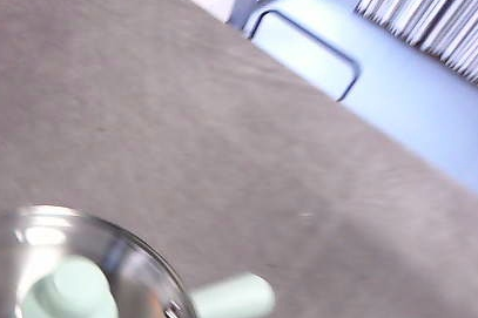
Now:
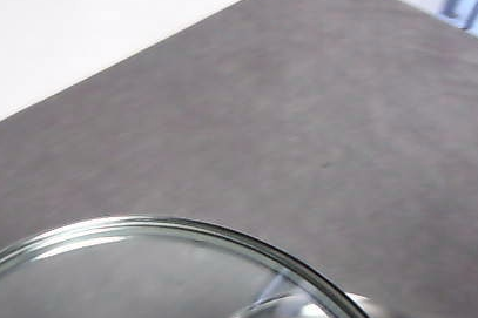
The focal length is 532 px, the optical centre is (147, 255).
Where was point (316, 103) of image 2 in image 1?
[97, 73]
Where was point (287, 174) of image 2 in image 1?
[64, 134]
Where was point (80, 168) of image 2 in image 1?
out of view
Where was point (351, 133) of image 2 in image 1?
[127, 103]
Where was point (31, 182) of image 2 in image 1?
out of view
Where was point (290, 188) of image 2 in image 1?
[66, 147]
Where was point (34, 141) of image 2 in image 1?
out of view
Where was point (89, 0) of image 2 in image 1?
out of view
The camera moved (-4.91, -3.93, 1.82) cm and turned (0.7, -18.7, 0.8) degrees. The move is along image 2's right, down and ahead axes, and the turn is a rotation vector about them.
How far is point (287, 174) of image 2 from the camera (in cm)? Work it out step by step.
In image 1: (64, 134)
Lens distortion: small
Without the rotation = (64, 134) rotated by (-0.7, 18.7, -0.8) degrees = (238, 141)
Disparity in x = 238 − 287 = -49 px
Pixels from centre = 238 − 147 = 91 px
Depth = (focal length × move right − pixels from centre × move ahead) / disparity = (532 × (-4.91) − 91 × 1.82) / (-49) = (-2612.12 − 165.62) / (-49) = -2777.74 / (-49) = 56.7 cm
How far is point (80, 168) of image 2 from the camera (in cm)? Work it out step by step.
In image 1: out of view, so can't triangulate
Depth ≈ 56.7 cm
